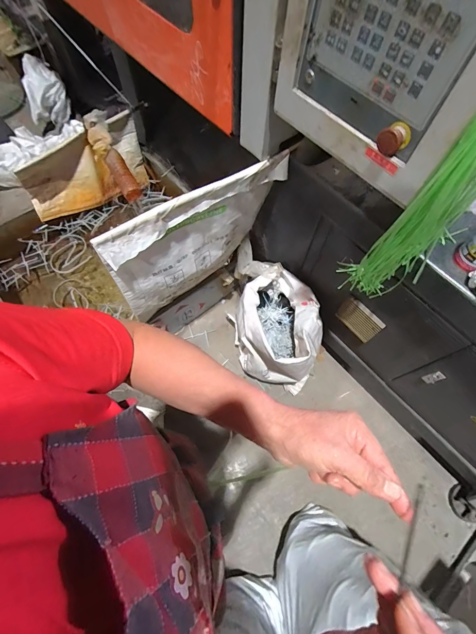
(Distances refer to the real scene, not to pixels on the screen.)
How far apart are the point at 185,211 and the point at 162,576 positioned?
723mm

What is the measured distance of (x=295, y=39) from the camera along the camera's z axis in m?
0.512

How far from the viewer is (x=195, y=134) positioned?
1412mm

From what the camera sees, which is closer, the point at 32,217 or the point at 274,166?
the point at 274,166

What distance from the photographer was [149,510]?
0.249 meters

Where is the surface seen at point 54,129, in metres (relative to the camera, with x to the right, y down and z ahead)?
(-1.127, -1.149, 1.876)

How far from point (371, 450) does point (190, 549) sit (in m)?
0.183

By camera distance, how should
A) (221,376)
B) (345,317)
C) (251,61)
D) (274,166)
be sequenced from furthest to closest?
(345,317), (274,166), (251,61), (221,376)

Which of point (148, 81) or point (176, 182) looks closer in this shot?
point (148, 81)

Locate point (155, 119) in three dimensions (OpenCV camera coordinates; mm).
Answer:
(-379, -913, 1409)

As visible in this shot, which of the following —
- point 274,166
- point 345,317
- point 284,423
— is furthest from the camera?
point 345,317

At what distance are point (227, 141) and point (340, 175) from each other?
0.823m

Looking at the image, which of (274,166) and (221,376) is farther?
(274,166)

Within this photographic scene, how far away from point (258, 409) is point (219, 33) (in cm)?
76.6

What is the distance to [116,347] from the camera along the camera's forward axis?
30.5cm

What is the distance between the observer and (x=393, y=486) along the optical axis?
0.812 feet

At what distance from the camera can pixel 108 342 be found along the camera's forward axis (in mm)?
301

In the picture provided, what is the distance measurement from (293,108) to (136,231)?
0.428 metres

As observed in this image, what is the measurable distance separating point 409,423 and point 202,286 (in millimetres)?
1001

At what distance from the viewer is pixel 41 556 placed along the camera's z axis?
164 mm

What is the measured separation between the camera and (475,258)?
63.6cm

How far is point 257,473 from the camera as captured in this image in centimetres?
121.3

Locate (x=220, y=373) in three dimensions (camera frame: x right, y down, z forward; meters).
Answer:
(-0.018, 0.059, 0.318)
